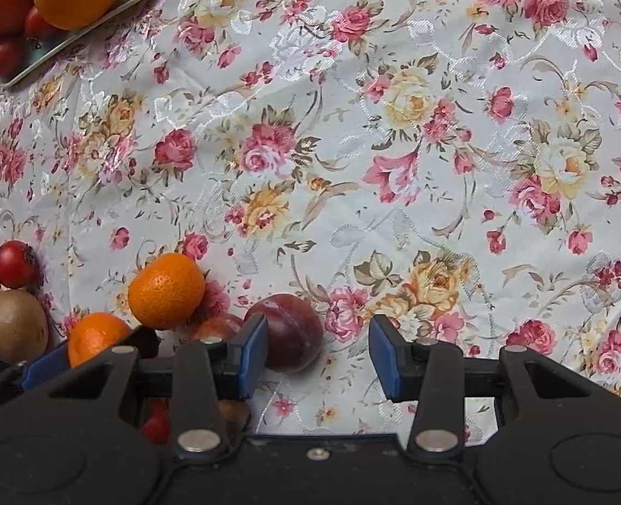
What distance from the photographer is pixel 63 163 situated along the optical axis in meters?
0.227

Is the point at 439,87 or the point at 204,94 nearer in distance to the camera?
the point at 439,87

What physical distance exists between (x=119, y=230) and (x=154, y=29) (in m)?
0.126

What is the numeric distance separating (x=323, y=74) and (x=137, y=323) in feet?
0.558

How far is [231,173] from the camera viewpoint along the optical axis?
0.659 ft

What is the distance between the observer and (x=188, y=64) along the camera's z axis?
20.5cm

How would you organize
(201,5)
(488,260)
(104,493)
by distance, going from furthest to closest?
(201,5)
(488,260)
(104,493)

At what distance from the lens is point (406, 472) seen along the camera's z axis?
5.2cm

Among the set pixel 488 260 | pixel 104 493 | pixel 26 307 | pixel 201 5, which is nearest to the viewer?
pixel 104 493

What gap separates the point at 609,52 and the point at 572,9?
0.030 m

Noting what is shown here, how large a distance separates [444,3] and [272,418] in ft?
0.754

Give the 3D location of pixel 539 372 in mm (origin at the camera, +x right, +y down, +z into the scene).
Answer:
(50, 28, 77)

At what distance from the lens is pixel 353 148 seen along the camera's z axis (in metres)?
0.187

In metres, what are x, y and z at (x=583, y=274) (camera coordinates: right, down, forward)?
(0.132, 0.013, 0.164)

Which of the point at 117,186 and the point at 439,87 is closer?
the point at 439,87

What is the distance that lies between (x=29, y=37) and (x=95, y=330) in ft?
0.729

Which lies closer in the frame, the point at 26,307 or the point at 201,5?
the point at 201,5

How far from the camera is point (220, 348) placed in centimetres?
9.8

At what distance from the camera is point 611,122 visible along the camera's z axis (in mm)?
155

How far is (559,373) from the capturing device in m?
0.073

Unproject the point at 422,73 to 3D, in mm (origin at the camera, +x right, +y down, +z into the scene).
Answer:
(54, -86, 177)

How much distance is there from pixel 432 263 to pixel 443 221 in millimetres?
20

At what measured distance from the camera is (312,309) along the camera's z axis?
0.195 metres
